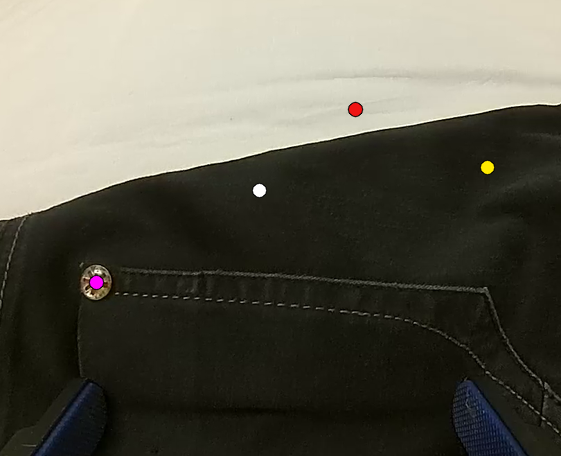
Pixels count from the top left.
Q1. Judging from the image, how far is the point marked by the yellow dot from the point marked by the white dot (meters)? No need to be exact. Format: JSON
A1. {"result_m": 0.08}

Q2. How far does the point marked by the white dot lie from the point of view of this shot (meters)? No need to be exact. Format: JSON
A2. {"result_m": 0.13}

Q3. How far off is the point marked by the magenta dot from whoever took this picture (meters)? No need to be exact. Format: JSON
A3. {"result_m": 0.11}

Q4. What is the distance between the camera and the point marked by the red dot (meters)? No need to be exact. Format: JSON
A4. {"result_m": 0.19}

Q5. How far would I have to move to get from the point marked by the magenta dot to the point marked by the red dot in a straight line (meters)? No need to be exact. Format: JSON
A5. {"result_m": 0.14}

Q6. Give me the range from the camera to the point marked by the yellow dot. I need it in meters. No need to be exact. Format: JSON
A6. {"result_m": 0.14}

